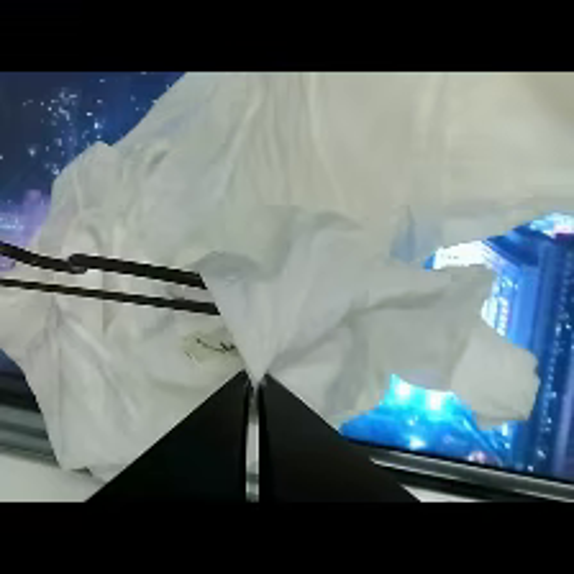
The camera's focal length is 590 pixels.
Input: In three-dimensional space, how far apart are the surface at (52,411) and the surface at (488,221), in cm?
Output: 39.2 centimetres
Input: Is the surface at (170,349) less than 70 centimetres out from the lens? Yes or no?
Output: yes
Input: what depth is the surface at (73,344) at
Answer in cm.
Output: 52.2 centimetres
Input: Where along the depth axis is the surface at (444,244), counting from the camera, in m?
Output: 0.433 metres
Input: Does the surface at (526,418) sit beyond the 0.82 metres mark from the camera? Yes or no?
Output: no
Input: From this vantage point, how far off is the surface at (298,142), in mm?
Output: 443 millimetres
